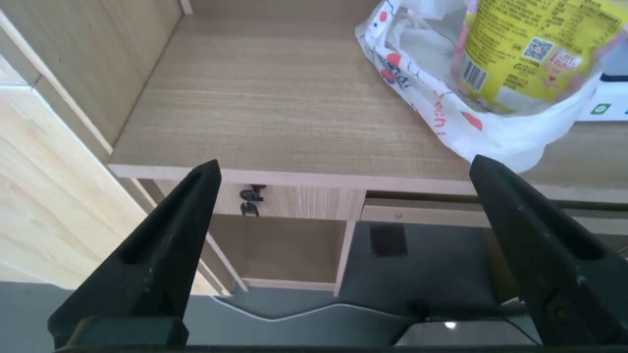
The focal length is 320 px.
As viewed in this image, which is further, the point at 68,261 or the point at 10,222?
the point at 68,261

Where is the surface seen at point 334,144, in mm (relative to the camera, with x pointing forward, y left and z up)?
(405, -24, 48)

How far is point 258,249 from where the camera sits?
3.117 feet

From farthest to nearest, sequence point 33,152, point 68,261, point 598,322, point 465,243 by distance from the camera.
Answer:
point 465,243 → point 68,261 → point 33,152 → point 598,322

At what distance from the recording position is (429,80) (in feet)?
1.197

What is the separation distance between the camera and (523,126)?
0.311m

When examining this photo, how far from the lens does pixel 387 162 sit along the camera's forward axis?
39.2 centimetres

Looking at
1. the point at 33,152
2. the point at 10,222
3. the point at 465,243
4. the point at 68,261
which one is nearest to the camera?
the point at 33,152

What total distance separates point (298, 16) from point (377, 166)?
0.341 metres

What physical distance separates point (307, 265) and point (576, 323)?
0.886m

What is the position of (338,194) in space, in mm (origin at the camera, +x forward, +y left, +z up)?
(444, -32, -17)

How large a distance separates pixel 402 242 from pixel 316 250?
12.99 inches

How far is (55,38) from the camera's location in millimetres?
300

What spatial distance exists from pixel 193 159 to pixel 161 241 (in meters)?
0.317

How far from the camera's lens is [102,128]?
1.220ft

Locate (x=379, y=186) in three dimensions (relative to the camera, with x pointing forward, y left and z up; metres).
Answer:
(0.395, -0.079, -0.005)

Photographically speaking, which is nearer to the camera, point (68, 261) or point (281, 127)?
point (281, 127)

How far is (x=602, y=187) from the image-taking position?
0.382m

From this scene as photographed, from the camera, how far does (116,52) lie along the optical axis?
0.389 metres

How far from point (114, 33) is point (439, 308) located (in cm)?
105.3

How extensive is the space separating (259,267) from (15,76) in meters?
0.736

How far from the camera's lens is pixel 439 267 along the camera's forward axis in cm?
106.3

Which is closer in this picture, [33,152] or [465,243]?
[33,152]
